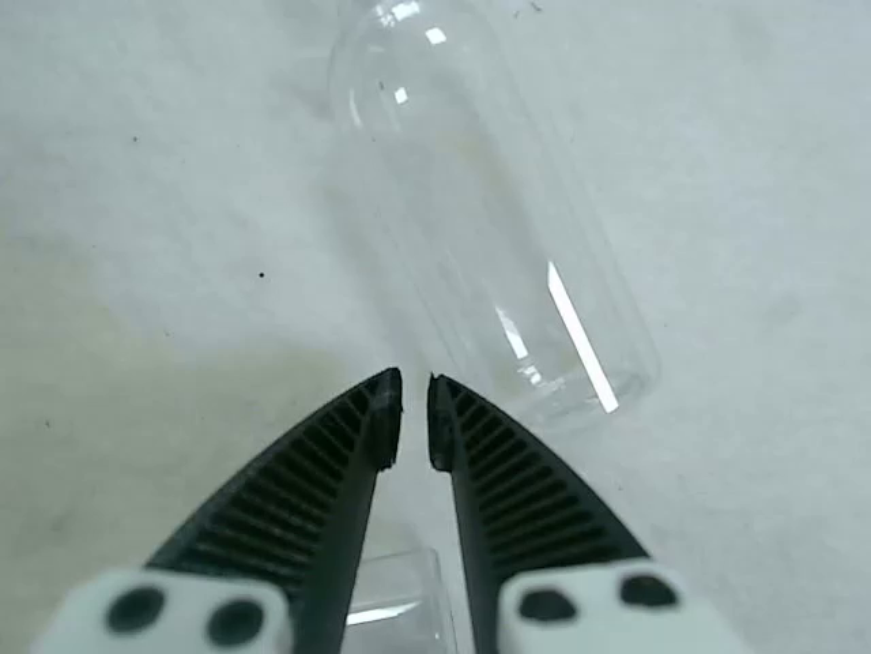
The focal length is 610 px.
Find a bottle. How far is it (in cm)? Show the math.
Location: (472, 218)
Edges: (383, 259), (556, 165)
Size in pixels = √((556 − 383)² + (259 − 165)²) = 197 px
Real size ≈ 5.0 cm
Depth = focal length × real size / size in pixels = 610 × 5.0 / 197 = 15.5 cm
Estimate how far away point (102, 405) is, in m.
0.153
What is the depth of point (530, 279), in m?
0.158
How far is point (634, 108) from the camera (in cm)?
15.8
